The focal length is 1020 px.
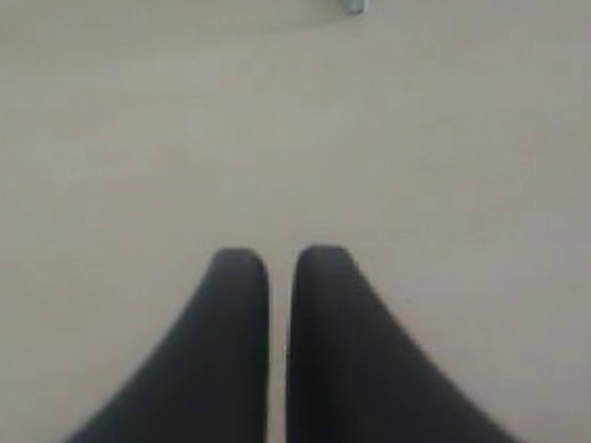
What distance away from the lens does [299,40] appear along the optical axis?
21.90 inches

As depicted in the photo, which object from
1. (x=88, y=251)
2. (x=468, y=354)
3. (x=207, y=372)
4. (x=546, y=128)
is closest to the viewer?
(x=207, y=372)

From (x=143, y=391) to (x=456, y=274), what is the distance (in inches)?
12.83

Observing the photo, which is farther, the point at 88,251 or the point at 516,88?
the point at 516,88

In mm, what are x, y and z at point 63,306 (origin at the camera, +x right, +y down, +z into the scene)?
(-89, 32, 400)

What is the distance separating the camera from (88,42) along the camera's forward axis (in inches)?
22.33

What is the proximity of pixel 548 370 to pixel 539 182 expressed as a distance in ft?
0.35

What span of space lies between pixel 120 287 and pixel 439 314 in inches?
4.86

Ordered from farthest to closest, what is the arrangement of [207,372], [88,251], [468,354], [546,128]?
[546,128]
[88,251]
[468,354]
[207,372]

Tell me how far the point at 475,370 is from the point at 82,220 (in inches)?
7.01

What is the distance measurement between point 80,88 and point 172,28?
7.6 cm

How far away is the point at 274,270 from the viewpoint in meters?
0.11

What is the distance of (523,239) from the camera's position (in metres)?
0.42

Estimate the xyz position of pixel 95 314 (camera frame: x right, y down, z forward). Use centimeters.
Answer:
(-7.6, 3.5, 39.5)

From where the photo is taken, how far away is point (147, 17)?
1.923 feet

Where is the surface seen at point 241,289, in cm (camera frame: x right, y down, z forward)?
(-0.5, 0.7, 10.4)

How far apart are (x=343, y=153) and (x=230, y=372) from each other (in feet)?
1.26

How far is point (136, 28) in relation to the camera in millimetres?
578

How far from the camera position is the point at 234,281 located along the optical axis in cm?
10.7

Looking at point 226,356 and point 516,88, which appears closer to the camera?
point 226,356

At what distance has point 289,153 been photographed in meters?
0.47

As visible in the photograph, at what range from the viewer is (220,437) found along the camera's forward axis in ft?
0.25
